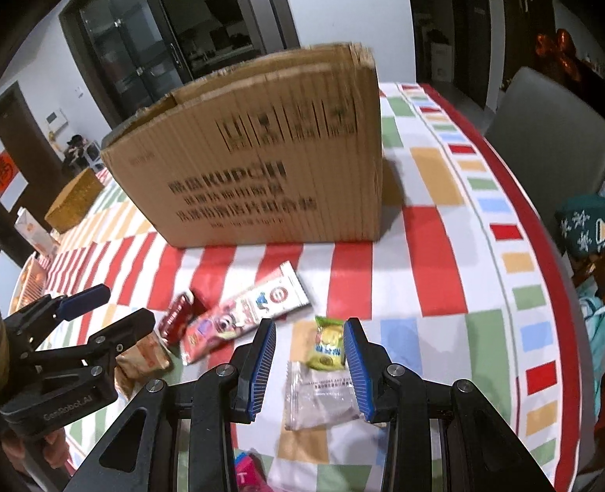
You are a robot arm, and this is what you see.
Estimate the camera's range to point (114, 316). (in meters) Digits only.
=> 0.230
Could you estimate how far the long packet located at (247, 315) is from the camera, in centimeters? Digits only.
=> 17.8
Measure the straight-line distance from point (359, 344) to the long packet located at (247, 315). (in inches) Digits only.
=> 4.3
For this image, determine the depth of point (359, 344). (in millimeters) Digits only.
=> 94
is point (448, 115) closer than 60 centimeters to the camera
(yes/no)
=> Yes
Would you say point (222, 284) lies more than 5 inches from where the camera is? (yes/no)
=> Yes
